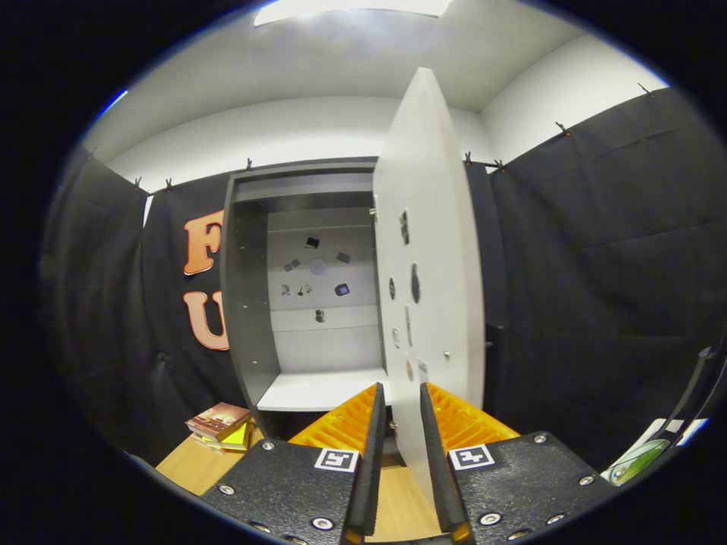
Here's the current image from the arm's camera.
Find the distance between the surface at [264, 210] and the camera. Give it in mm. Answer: about 736 mm
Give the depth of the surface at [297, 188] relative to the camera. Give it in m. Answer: about 0.541 m
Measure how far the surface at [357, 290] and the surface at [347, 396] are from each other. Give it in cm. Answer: about 38.8 cm
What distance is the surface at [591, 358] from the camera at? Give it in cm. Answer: about 56.9 cm
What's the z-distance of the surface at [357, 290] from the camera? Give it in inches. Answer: about 31.8 in
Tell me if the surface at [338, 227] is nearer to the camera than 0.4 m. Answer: no
